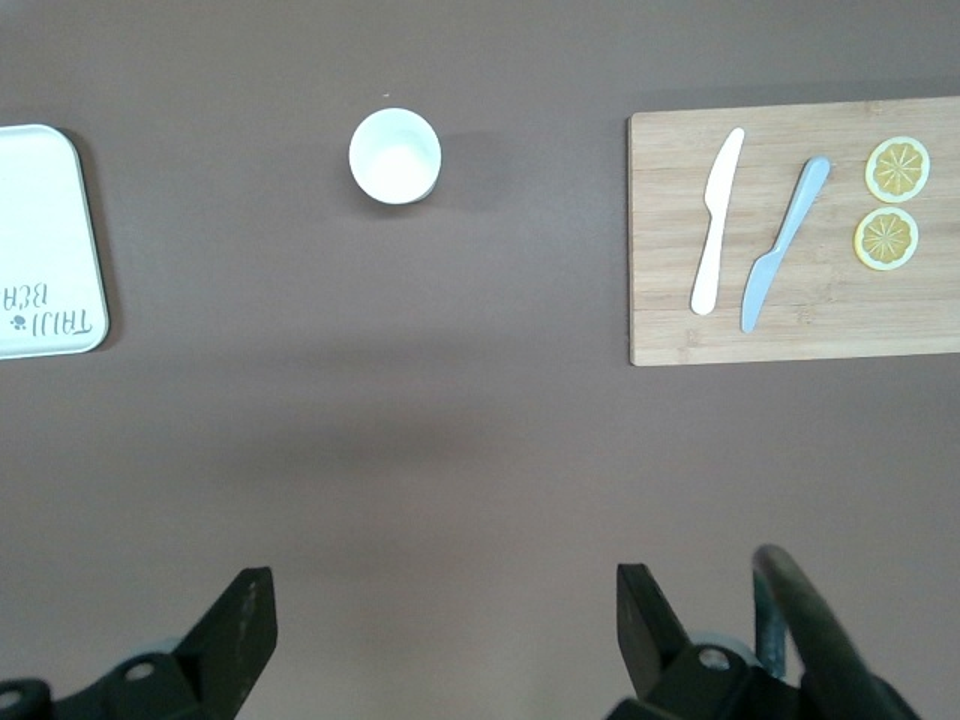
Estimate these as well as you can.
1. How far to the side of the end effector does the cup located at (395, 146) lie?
left 0.066 m
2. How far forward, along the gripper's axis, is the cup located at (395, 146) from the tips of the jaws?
roughly 0.390 m
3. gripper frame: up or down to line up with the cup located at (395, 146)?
up
